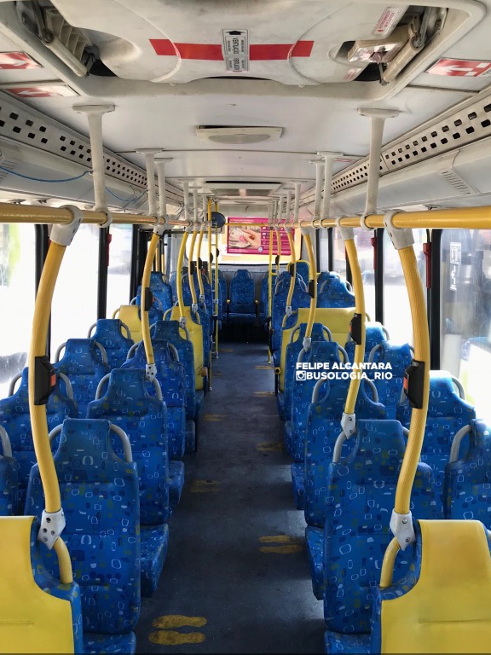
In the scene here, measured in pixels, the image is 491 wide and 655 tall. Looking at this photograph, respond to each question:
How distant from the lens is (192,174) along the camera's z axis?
647 centimetres

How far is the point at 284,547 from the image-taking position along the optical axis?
4232mm

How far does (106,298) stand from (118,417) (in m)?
4.24

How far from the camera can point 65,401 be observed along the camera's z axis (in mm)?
3670

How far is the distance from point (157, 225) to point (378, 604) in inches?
119

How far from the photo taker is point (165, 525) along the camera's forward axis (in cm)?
372

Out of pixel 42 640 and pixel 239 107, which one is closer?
pixel 42 640

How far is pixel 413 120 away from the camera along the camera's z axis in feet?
10.3

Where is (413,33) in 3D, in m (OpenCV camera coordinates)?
(0.61, -1.07, 1.91)

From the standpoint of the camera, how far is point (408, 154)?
12.0 feet

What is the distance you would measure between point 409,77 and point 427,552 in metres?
1.88

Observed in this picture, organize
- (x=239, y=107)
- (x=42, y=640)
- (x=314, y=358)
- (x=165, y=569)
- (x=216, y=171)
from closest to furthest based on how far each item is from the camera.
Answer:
1. (x=42, y=640)
2. (x=239, y=107)
3. (x=165, y=569)
4. (x=314, y=358)
5. (x=216, y=171)

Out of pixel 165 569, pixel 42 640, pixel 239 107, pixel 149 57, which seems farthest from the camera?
pixel 165 569

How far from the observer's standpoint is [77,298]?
7.16m

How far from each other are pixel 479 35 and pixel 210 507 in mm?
4178

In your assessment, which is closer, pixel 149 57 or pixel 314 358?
pixel 149 57

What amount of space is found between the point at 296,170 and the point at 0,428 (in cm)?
422

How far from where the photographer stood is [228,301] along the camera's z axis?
43.8 feet

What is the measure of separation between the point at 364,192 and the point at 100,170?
311 centimetres

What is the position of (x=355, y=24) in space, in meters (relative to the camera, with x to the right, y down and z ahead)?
(0.39, -1.07, 1.86)

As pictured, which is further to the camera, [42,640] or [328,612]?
[328,612]

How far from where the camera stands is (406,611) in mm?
1788

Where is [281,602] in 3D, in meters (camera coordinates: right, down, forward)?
(0.24, 1.82, 3.56)
